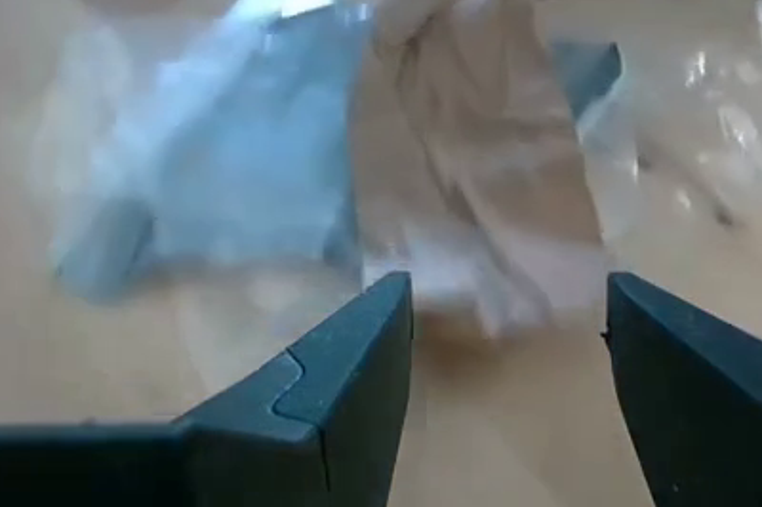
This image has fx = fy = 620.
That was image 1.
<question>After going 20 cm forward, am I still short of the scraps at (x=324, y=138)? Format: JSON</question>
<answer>{"value": false}</answer>
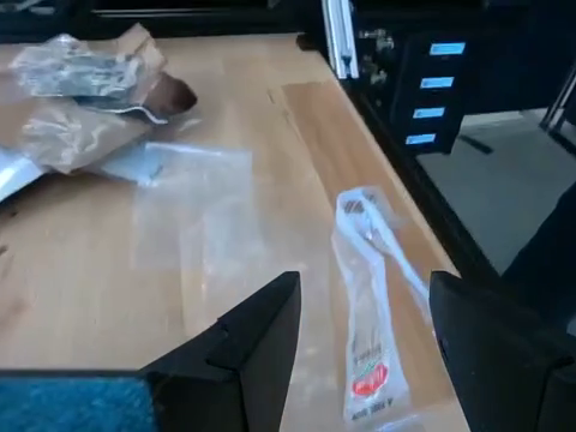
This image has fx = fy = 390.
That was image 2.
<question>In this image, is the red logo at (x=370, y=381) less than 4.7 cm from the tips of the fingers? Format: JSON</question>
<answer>{"value": false}</answer>
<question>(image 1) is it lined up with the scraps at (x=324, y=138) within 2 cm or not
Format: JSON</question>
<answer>{"value": false}</answer>
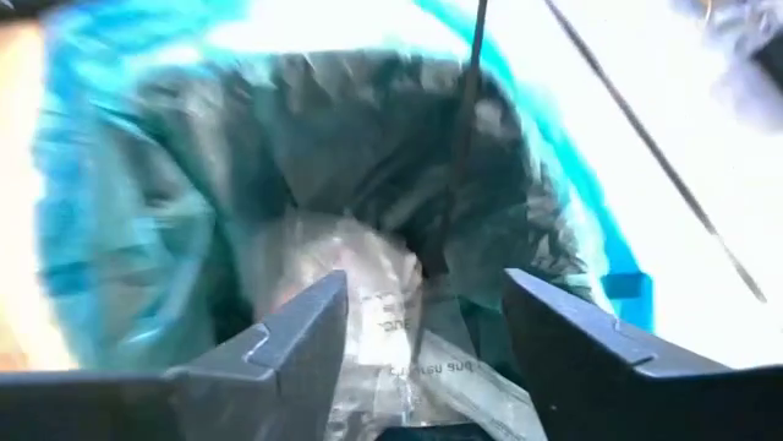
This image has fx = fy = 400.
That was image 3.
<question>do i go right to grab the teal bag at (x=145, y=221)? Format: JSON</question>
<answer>{"value": false}</answer>
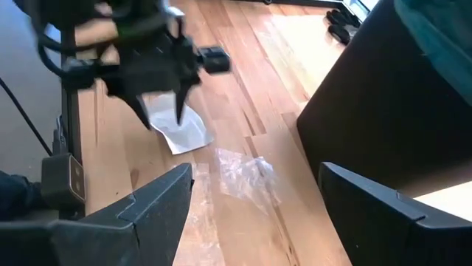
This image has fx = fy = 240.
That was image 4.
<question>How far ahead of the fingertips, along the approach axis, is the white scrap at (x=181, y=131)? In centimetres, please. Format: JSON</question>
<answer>{"value_cm": 24.5}</answer>
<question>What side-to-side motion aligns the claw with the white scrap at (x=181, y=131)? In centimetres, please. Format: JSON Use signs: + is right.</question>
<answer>{"right_cm": -9.4}</answer>
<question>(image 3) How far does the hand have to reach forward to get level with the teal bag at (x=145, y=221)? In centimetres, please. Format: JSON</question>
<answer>{"value_cm": 2.9}</answer>
